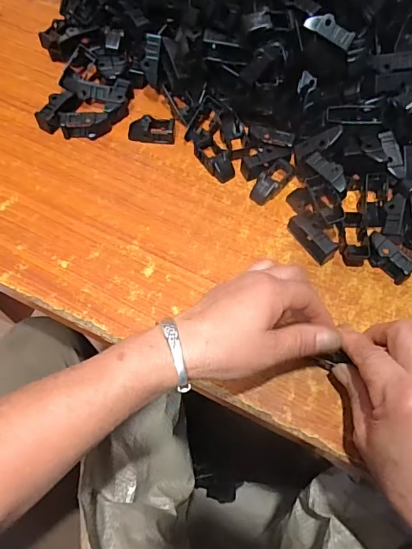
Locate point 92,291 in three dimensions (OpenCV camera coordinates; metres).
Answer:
(-0.101, 0.015, 0.387)

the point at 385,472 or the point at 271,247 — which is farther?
the point at 271,247

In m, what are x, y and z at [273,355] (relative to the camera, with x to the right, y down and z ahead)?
(0.047, 0.057, 0.302)

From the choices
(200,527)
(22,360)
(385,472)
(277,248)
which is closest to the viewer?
(385,472)

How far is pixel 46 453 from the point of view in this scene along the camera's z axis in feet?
0.850

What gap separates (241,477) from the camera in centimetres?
78.6

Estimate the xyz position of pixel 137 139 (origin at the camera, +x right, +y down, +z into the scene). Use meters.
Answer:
(-0.073, -0.144, 0.464)

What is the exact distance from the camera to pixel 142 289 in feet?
1.275

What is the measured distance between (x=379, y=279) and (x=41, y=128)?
0.377m

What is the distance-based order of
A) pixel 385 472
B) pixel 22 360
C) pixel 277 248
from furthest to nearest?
1. pixel 22 360
2. pixel 277 248
3. pixel 385 472

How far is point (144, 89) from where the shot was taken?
50.0 cm

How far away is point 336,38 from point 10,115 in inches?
13.75

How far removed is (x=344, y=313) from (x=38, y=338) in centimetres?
33.2

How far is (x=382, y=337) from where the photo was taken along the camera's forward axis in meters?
0.316

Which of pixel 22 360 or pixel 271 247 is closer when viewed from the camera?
pixel 271 247

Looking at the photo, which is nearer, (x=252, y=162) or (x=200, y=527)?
(x=252, y=162)

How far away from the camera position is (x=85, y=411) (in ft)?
0.880

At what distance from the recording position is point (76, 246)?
0.407 m

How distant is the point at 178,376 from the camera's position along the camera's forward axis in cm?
28.2

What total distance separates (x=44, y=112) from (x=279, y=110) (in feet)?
0.807

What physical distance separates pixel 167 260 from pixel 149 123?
0.159 m

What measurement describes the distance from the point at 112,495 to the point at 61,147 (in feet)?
1.209

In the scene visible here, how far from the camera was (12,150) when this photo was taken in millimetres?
460
